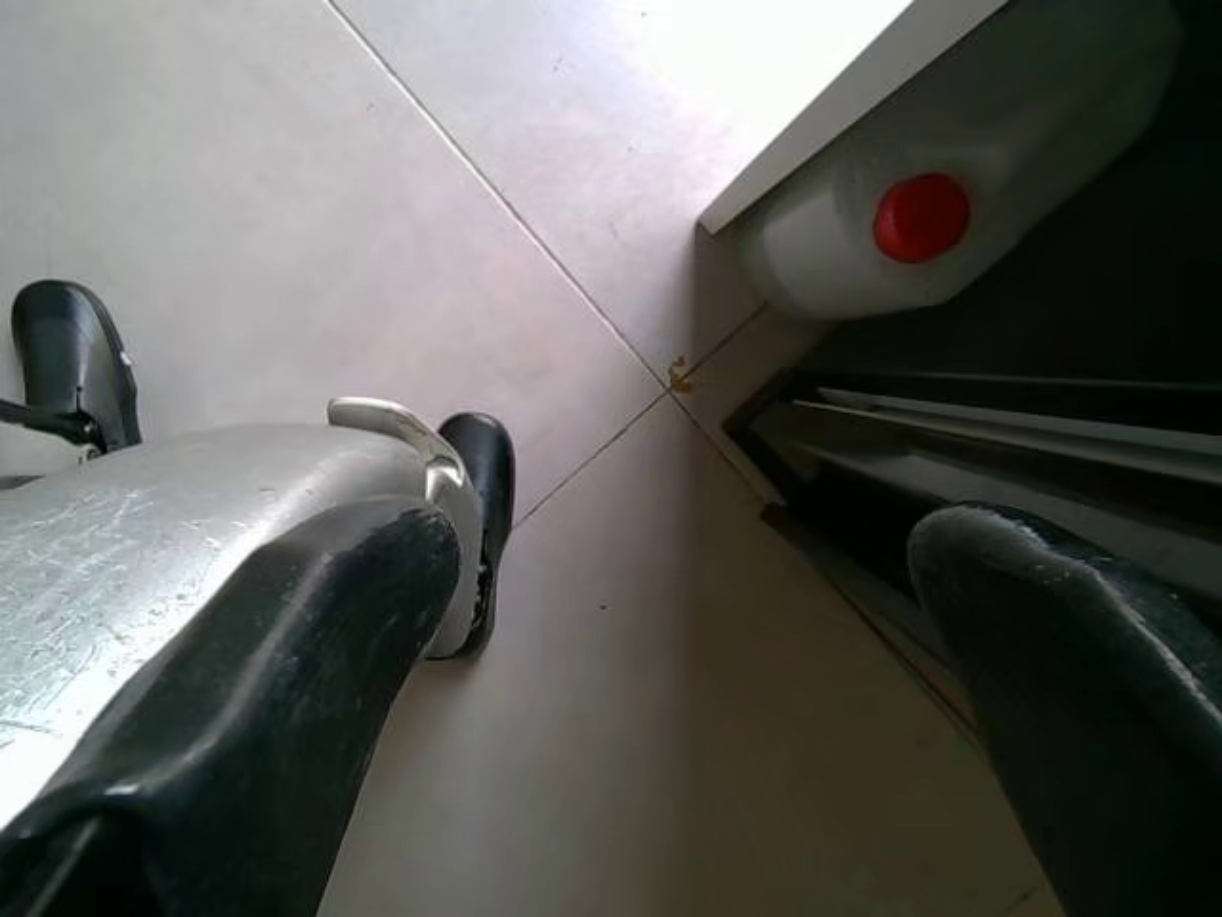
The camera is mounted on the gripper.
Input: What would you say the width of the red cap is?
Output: 0.047 m
